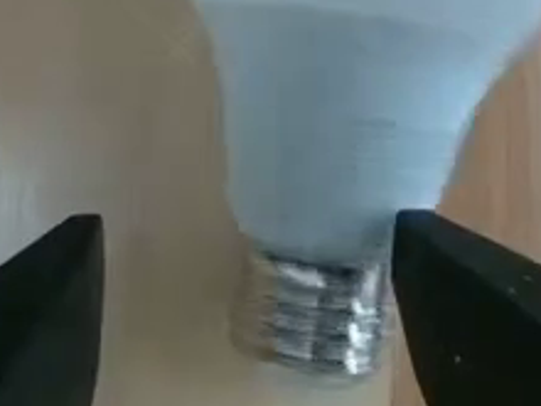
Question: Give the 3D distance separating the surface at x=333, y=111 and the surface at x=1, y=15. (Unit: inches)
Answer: 2.8 inches.

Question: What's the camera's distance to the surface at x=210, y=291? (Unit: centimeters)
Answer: 14.3 centimeters.

